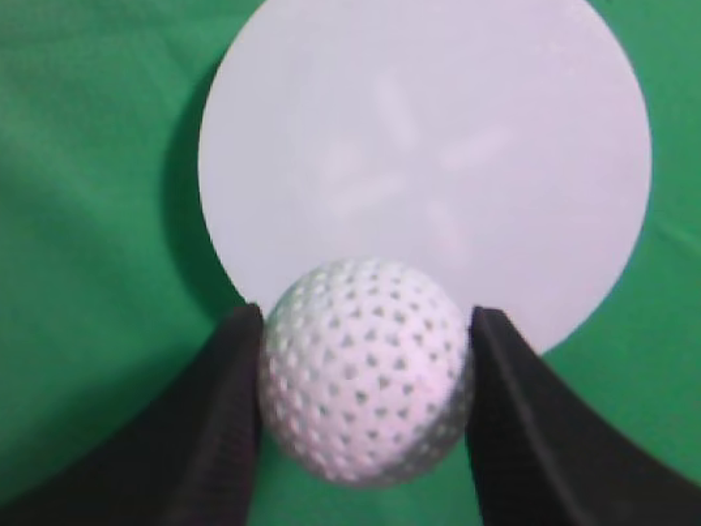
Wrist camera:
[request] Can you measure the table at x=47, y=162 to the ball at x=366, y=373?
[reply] 15.1 cm
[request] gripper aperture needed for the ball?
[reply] 3.4 cm
